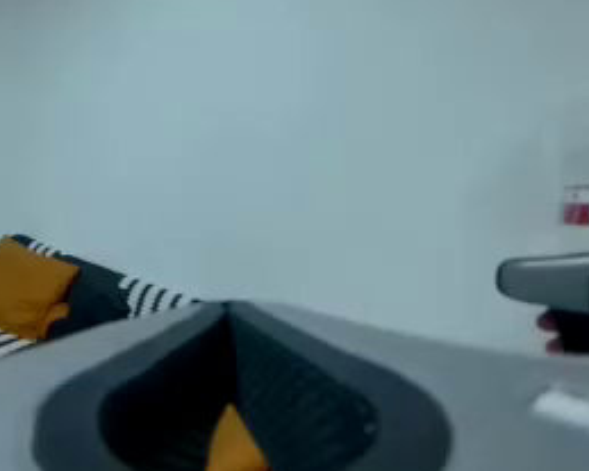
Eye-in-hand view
[INFO] range to the spot at 369,142: 108.7 cm
[INFO] the spot at 501,117–the spot at 458,94 distance: 15.5 cm
[INFO] the spot at 458,94 range from camera: 102.9 cm
[INFO] spatial distance the spot at 378,219 to the spot at 255,240: 40.0 cm
